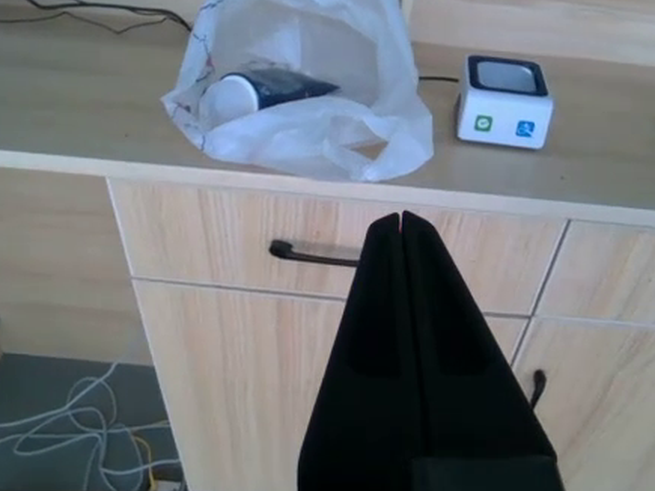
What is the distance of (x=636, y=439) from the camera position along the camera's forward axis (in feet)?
2.035

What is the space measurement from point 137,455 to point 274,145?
1127 mm

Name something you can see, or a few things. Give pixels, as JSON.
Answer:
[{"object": "bag", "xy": [298, 67]}]

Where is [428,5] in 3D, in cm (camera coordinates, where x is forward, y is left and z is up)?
(82.0, -17.4, 40.9)

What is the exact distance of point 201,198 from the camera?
0.501 metres

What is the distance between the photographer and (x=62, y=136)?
50.0 centimetres

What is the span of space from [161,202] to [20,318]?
1.167 meters

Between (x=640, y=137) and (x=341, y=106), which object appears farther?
(x=640, y=137)

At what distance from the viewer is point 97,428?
1.330 metres

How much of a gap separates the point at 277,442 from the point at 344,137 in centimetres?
50.0

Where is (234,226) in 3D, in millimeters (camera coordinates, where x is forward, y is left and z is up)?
(515, 95, 19)

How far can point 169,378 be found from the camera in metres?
0.681

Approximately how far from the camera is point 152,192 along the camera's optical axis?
507mm

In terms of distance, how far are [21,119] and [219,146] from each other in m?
0.224

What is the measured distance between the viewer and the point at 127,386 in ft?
4.673

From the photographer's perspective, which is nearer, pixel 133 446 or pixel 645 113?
pixel 645 113

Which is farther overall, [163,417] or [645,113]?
[163,417]

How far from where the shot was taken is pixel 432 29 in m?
0.845
